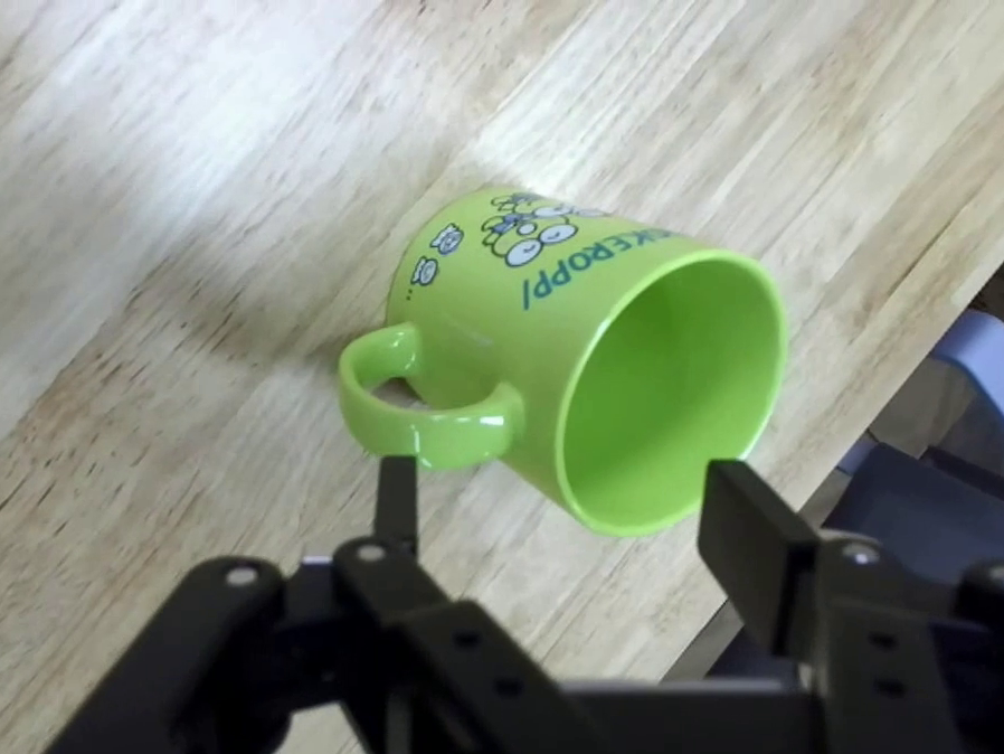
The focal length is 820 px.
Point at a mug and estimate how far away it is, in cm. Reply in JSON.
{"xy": [503, 324], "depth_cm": 22.1}
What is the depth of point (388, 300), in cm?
27.7
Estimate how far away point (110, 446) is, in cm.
24.9
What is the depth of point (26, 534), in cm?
24.6
